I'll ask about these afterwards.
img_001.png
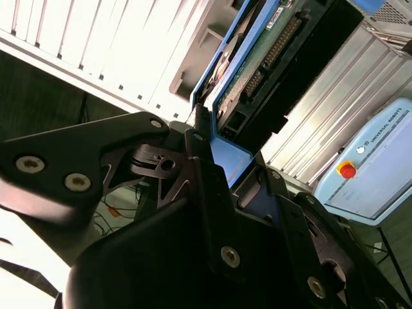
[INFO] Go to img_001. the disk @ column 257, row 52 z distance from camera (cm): 13.1
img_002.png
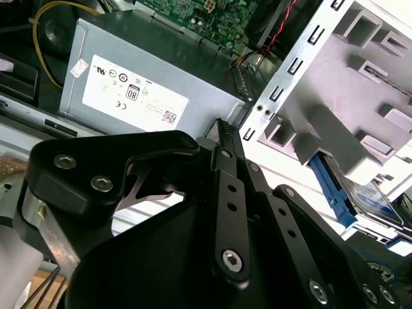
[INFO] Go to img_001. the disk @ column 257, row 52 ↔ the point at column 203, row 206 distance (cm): 9.0
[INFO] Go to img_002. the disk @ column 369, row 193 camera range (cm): 32.0
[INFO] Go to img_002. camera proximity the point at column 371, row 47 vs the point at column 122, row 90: point at column 122, row 90
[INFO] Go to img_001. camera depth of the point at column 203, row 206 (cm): 8.0
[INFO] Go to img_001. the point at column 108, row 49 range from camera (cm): 45.9
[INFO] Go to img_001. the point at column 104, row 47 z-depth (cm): 45.8
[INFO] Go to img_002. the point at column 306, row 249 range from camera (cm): 8.1
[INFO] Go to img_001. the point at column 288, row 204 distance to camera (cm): 10.5
